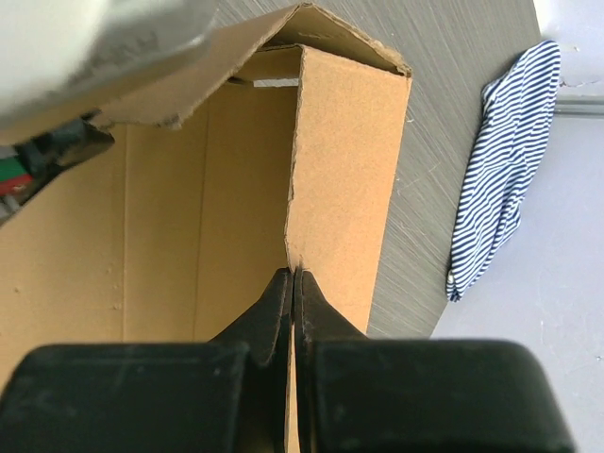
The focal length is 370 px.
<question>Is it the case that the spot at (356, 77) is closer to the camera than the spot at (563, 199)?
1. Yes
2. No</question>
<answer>1. Yes</answer>
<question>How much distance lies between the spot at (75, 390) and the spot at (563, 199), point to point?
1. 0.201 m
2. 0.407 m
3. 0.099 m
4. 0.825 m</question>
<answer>4. 0.825 m</answer>
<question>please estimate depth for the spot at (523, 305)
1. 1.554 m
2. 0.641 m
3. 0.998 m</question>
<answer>2. 0.641 m</answer>
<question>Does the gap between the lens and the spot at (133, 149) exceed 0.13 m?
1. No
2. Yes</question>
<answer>2. Yes</answer>
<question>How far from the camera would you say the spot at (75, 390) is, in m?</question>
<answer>0.032 m</answer>
